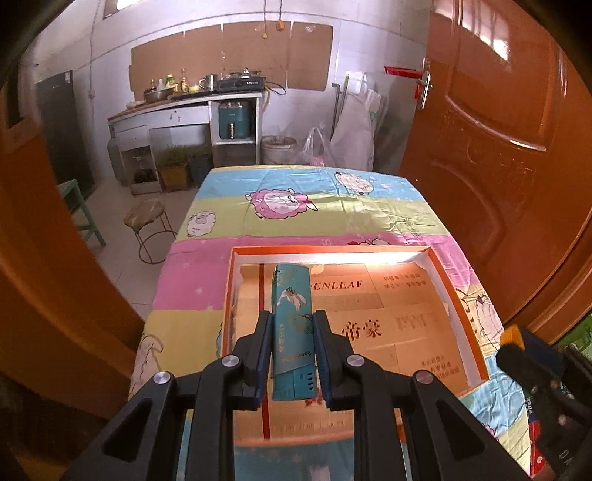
Roughly how far is the surface at (485, 235) from the surface at (371, 301) in the actual scene?
approx. 54.9 centimetres

Roughly how far is the surface at (186, 352) from the surface at (352, 428) in the actual scene?
approx. 19.2 centimetres

Roughly how far is the surface at (312, 100) from the surface at (248, 125) in the actual scene?
approx. 64.1 centimetres

What is the distance between the camera and the surface at (186, 352)?
approx. 21.5 centimetres

Check whether the distance from the camera to the surface at (248, 125) exceeds 400 centimetres. (Y/N)
N

